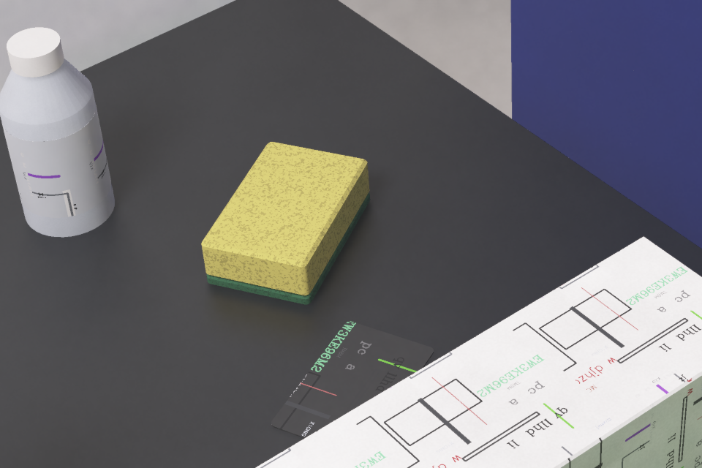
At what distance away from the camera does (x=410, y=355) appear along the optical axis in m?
0.950

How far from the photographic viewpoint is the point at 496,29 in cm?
243.9

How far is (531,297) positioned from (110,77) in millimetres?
348

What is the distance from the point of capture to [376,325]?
97.0 cm

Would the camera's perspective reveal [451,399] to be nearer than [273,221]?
Yes

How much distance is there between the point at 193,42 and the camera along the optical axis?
1.190 metres

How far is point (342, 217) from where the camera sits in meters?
1.009

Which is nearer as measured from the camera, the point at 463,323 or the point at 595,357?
the point at 595,357

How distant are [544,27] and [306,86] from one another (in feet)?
1.060

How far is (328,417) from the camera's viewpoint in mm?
919

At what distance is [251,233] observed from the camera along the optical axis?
988 mm

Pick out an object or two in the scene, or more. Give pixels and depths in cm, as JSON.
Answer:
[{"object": "bottle", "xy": [54, 137], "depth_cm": 99.8}, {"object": "sponge", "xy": [287, 222], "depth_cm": 99.3}]

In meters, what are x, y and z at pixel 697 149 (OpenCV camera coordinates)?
(0.256, -0.062, 1.310)

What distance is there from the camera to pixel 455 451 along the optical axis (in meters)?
0.528

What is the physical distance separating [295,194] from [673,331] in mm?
473

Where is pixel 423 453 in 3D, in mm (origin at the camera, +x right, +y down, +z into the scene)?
(22, 65, 529)

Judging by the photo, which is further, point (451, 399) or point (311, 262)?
point (311, 262)
